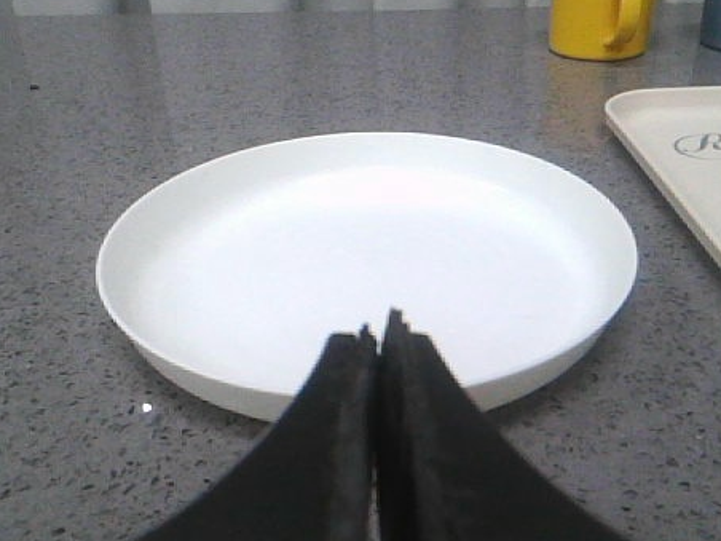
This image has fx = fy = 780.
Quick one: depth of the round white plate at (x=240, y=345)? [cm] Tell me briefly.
25.6 centimeters, roughly.
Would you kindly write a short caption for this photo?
A robot gripper faces an empty white dish on a speckled countertop.
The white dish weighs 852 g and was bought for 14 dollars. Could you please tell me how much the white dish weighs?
852 g
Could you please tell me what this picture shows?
An empty white dish sits on a speckled grey surface in front of dark gripper fingers, with a yellow mug and part of a cream-coloured item with a printed emblem nearby.
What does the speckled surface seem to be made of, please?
Stone, perhaps granite
